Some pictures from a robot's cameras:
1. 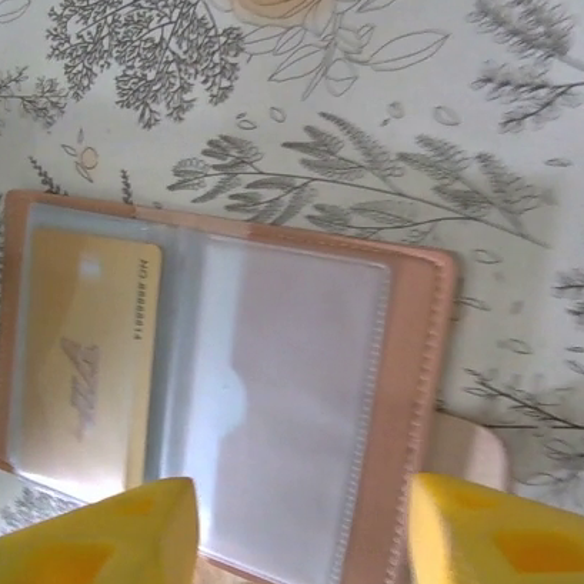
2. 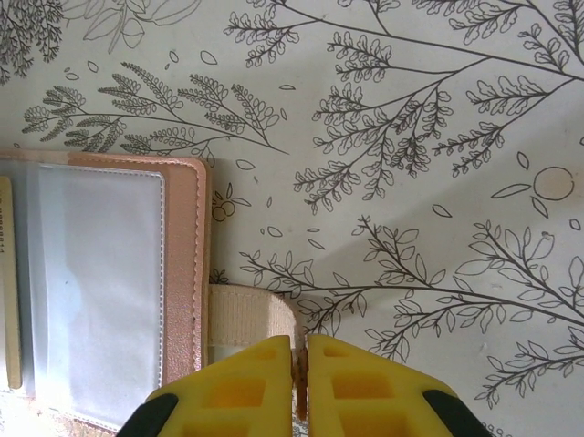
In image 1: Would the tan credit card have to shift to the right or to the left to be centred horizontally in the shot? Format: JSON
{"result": "right"}

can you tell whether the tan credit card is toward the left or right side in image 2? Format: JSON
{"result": "left"}

